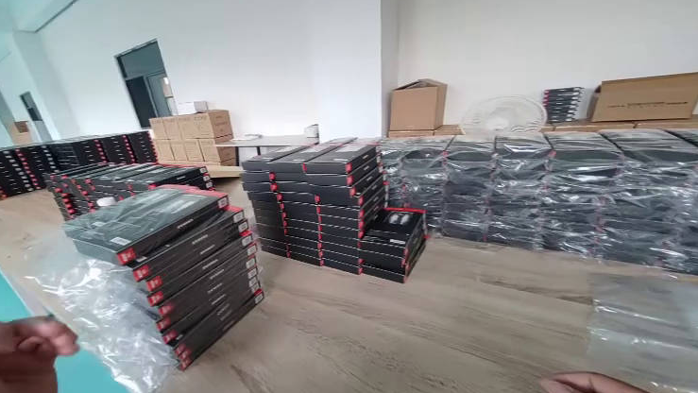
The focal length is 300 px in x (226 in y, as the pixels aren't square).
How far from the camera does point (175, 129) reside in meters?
3.43

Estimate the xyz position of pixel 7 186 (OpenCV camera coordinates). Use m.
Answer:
(-1.975, -0.065, 1.292)

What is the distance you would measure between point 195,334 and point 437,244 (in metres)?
0.53

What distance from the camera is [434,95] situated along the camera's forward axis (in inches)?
90.59

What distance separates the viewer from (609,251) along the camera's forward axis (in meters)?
0.68

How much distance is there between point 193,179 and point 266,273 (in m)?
0.36

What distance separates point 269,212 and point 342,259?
0.19 m

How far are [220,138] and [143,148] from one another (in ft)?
5.95

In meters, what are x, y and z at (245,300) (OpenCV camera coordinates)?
(-0.167, 0.227, 0.473)

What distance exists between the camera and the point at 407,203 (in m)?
0.76

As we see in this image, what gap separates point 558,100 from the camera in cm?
231.4

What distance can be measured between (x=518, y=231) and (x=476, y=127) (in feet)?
3.75

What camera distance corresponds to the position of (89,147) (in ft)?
4.57

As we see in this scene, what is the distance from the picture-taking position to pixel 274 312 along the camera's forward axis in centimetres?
49.4

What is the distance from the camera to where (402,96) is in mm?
2341

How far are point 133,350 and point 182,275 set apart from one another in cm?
12.0

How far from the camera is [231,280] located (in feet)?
1.38

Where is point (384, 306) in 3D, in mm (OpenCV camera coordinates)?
(49, 236, 533)
